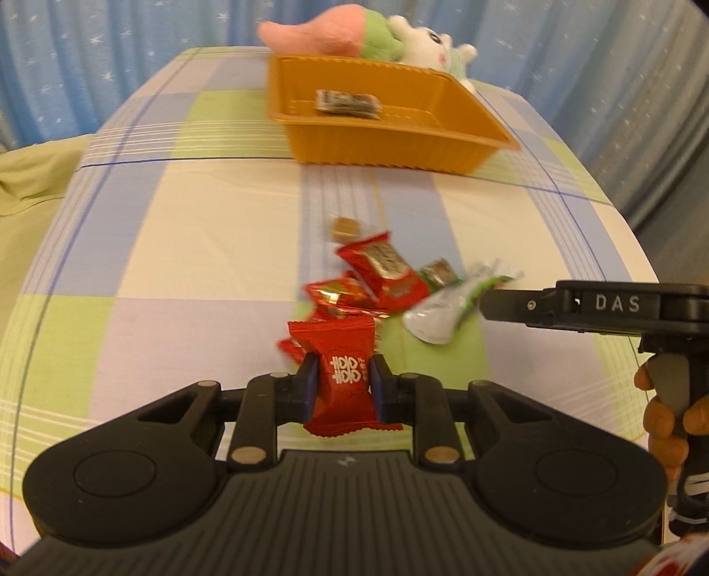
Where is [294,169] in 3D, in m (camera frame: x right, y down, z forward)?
(-0.054, -0.116, 0.327)

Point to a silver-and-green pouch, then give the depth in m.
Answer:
(452, 305), 0.230 m

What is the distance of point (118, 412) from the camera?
17.1 centimetres

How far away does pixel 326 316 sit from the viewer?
223 millimetres

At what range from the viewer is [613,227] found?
0.40 metres

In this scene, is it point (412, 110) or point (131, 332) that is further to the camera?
point (412, 110)

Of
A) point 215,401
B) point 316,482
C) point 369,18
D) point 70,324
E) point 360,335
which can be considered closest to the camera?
point 316,482

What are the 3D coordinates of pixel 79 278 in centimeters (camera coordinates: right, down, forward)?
(-23.0, -0.3, 21.6)

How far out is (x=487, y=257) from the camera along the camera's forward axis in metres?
0.30

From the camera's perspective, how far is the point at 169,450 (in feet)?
0.18

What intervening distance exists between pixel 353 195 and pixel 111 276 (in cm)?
23.6

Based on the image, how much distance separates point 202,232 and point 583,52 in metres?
1.06

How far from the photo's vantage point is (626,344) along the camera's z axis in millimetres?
271

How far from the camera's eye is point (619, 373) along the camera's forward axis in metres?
0.25

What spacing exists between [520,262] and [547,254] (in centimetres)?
5.1

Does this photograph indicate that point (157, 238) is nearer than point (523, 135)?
Yes

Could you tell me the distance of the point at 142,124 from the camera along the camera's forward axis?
0.34 meters

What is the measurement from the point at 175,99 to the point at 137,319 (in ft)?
1.16

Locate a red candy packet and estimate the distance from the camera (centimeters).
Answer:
[343,377], 14.0 centimeters
